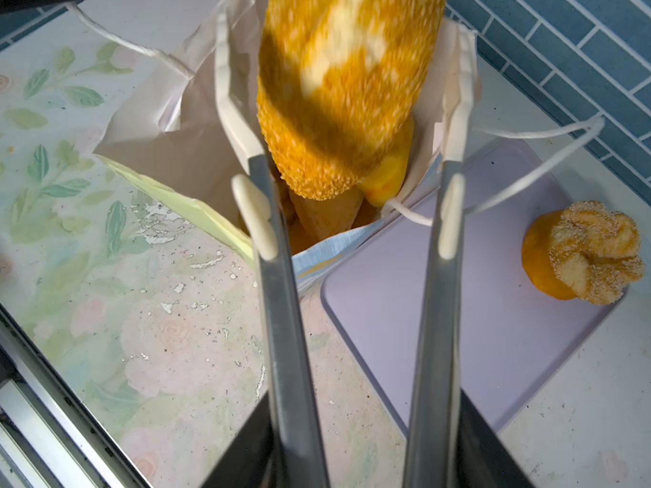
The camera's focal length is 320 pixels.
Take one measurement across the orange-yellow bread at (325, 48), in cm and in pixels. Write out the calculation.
Physical span ~ 7.2 cm
Edge pixels: (262, 37), (427, 67)
Apparent span = sqrt((427 - 262)**2 + (67 - 37)**2) = 168 px
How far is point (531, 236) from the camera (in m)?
0.448
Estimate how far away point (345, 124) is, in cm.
14.6
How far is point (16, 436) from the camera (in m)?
0.347
